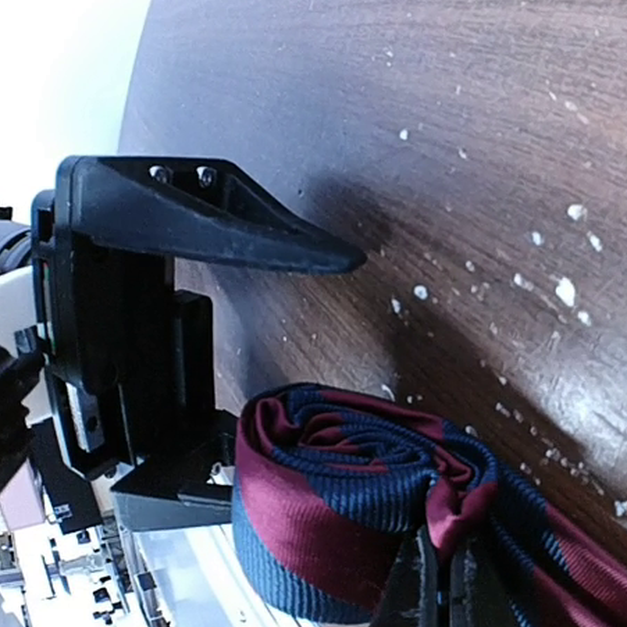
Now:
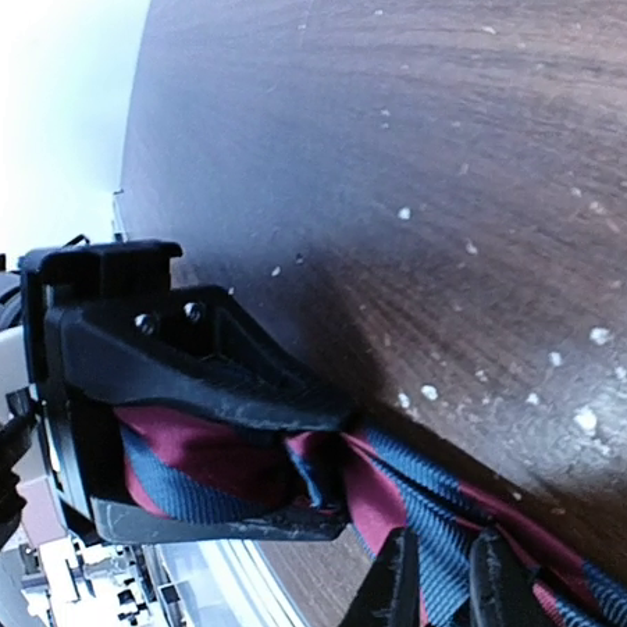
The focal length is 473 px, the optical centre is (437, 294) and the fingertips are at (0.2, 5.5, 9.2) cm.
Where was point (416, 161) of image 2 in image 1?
[415, 90]
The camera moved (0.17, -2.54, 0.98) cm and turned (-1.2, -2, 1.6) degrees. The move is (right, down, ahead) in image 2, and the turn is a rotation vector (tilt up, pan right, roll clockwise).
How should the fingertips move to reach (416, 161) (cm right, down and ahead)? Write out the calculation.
In image 1: (415, 90)
Lens distortion: too large to triangulate
Depth by eye ≈ 10.5 cm
Right of the camera = (x - centre x) × depth / focal length = (416 - 437) × 10.5 / 473 = -0.5 cm
Down from the camera = (y - centre y) × depth / focal length = (161 - 294) × 10.5 / 473 = -3.0 cm
Offset = (right, down, depth) - fingertips = (-0.5, -3.0, 10.5) - (0.2, 5.5, 9.2) = (-0.7, -8.5, 1.3) cm
If I closed now, would that point be between the fingertips? no
